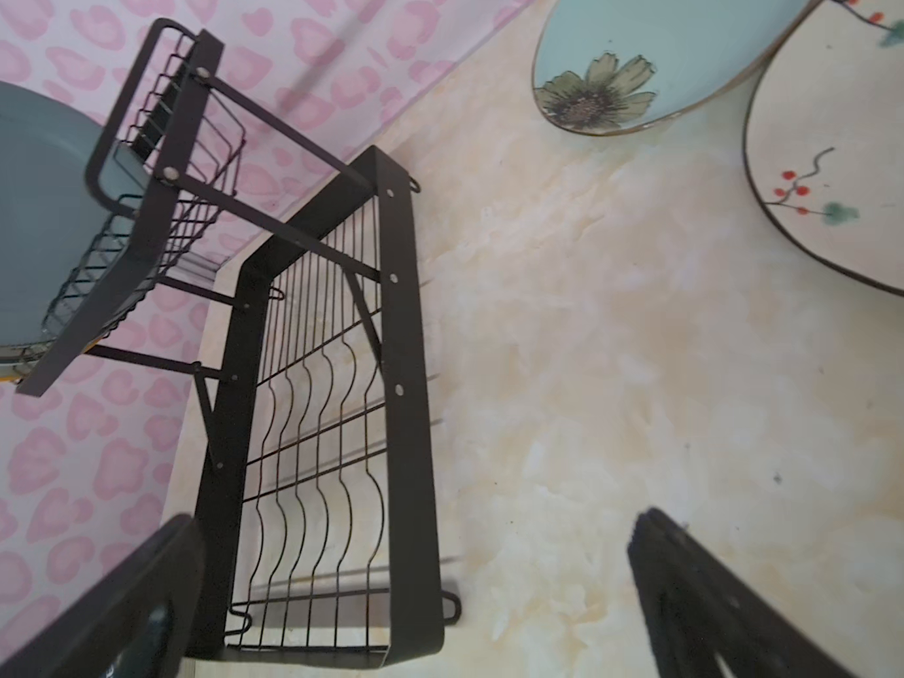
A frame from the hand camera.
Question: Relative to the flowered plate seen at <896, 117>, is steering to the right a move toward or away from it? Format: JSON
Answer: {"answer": "toward"}

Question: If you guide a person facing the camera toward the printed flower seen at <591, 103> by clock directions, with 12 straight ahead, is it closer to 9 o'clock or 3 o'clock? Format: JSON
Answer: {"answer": "9 o'clock"}

